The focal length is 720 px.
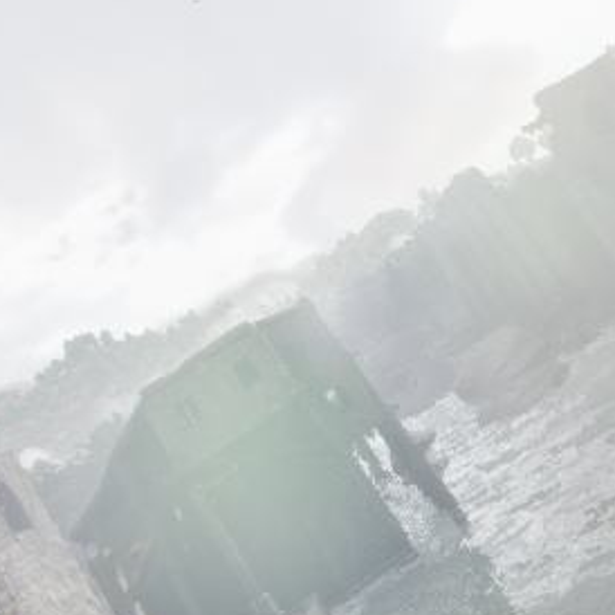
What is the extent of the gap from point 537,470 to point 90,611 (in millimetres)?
24148

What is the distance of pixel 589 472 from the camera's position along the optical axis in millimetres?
23996

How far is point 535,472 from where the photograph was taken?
27911 millimetres

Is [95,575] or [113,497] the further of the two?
[113,497]

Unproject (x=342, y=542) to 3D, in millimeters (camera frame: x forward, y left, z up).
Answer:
(27445, -1445, -8329)

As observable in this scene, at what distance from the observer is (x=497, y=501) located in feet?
90.4

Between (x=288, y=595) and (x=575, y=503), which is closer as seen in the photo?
(x=575, y=503)

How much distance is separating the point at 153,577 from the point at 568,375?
22.8 meters

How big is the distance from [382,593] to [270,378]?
812cm

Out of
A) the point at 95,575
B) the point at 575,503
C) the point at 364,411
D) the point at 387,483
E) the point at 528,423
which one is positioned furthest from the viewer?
the point at 387,483

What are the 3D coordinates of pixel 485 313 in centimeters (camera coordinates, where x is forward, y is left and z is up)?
(6996, -1784, -31)

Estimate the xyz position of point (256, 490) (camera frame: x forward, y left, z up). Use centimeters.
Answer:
(2784, 167, -652)

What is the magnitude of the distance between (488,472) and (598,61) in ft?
97.6

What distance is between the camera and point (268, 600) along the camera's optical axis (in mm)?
21573

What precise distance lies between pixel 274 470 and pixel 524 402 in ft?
60.0

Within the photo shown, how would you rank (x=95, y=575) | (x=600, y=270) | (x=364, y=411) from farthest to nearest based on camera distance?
(x=600, y=270), (x=364, y=411), (x=95, y=575)

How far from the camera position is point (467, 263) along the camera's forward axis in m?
69.6

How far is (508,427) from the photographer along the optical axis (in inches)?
1482

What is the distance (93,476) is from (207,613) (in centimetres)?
5132

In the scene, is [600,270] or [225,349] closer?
[225,349]

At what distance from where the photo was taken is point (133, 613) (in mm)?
12185

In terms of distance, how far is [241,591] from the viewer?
32070mm

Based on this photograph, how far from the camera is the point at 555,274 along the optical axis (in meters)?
48.9
